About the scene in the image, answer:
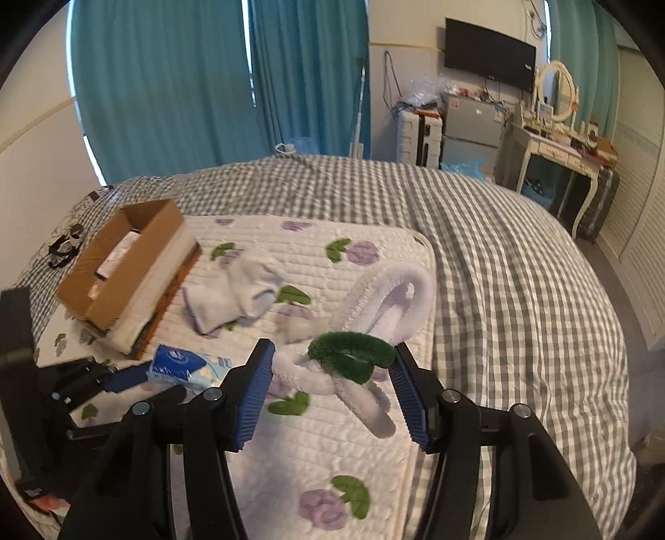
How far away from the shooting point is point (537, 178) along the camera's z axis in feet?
4.591

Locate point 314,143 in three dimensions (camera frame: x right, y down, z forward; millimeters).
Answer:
(-154, -1148, 1960)

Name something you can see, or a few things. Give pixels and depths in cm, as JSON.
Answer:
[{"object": "grey checked bedspread", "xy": [519, 270], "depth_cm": 29.1}, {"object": "flowered quilted mat", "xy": [345, 448], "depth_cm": 20.4}]

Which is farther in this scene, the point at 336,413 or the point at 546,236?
the point at 546,236

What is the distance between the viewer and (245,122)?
1.641m

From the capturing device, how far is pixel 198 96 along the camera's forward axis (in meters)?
1.106

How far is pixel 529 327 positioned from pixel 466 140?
156.3cm

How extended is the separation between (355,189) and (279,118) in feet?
6.266

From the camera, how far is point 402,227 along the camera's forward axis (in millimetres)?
385

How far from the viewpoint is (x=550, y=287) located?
26.1 centimetres

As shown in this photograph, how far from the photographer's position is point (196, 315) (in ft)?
0.928

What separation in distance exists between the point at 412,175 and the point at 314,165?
21.8cm

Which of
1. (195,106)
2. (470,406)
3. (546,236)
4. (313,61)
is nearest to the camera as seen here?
(470,406)

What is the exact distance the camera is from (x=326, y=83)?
159.5 cm

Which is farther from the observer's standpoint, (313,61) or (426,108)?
(313,61)

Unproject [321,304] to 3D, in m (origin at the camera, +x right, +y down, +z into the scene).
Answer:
(-0.013, 0.032, 0.317)

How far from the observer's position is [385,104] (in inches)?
62.88

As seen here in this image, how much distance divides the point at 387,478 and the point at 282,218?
0.382 metres
